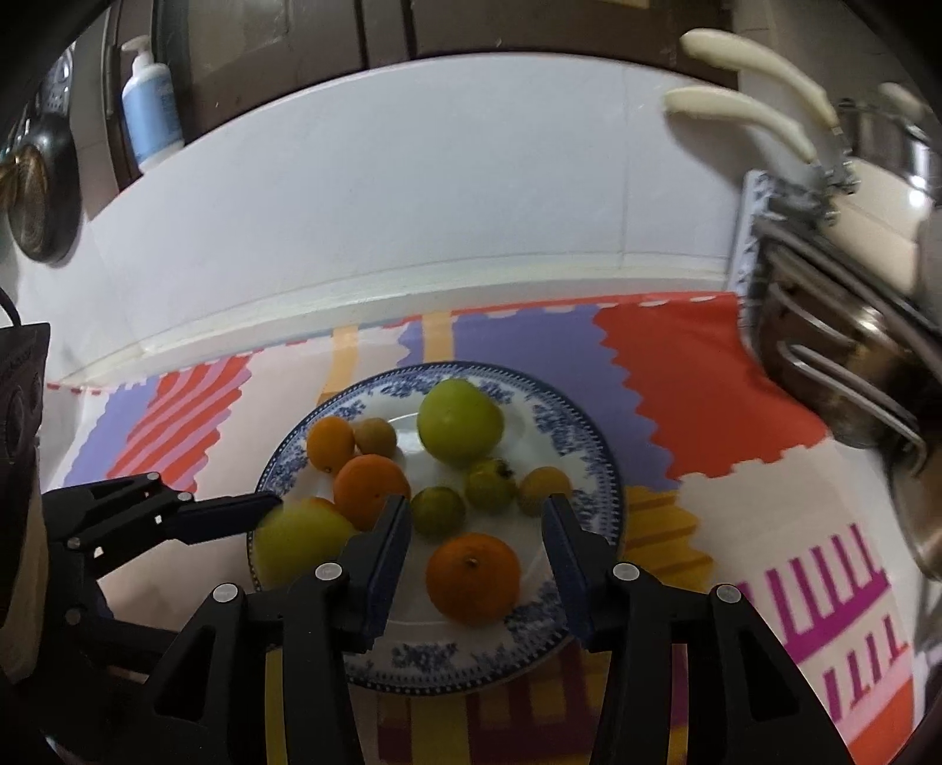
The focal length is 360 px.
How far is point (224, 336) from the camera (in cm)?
31.7
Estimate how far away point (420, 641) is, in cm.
13.7
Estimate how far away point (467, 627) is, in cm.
14.1
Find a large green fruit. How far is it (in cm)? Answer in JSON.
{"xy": [459, 423], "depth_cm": 19.1}
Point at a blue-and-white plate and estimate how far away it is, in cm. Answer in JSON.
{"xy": [427, 654], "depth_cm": 13.1}
